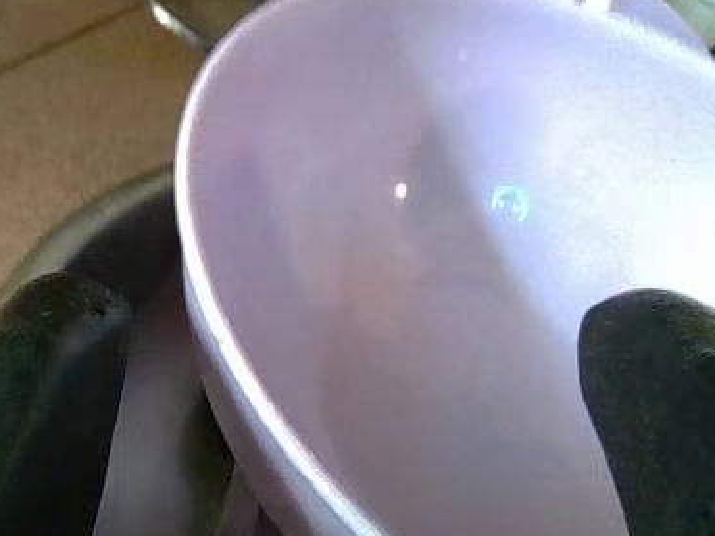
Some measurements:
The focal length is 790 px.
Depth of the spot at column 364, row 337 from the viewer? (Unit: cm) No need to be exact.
About 16 cm from the camera.
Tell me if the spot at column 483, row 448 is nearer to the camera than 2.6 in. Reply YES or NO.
NO
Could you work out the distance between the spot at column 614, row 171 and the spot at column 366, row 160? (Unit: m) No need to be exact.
Roughly 0.06 m.
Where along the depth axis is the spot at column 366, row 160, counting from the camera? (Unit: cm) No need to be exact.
17 cm.
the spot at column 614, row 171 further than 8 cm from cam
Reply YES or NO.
YES
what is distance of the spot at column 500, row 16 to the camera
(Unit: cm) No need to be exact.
About 17 cm.
